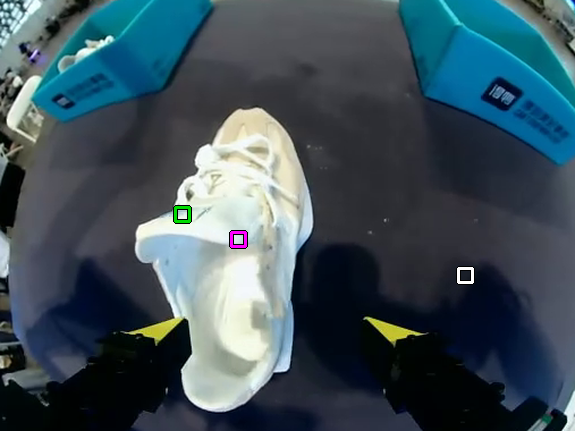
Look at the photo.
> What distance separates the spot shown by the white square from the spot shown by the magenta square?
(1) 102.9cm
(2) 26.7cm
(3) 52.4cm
(2)
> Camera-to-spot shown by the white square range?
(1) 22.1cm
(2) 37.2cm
(1)
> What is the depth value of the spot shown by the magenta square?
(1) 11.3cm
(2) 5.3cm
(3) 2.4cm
(1)
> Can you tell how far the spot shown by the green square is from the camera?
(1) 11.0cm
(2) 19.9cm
(1)
